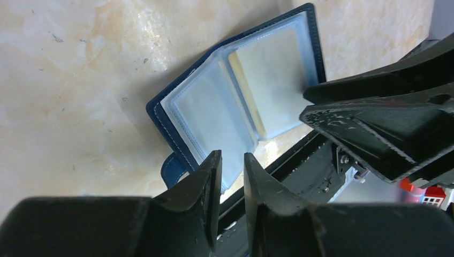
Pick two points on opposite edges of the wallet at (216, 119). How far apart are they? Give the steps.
Real size ≈ 15.7 cm
Endpoints: (161, 169), (317, 31)
Size in pixels = √((317 - 161)² + (169 - 31)²) = 208 px
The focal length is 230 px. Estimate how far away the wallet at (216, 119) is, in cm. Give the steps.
Depth = focal length × real size / size in pixels = 230 × 15.7 / 208 = 17.4 cm
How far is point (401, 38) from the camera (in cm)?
38.3
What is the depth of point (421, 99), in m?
0.136
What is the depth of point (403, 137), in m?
0.155
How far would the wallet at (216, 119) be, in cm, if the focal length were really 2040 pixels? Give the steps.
Depth = focal length × real size / size in pixels = 2040 × 15.7 / 208 = 154.0 cm
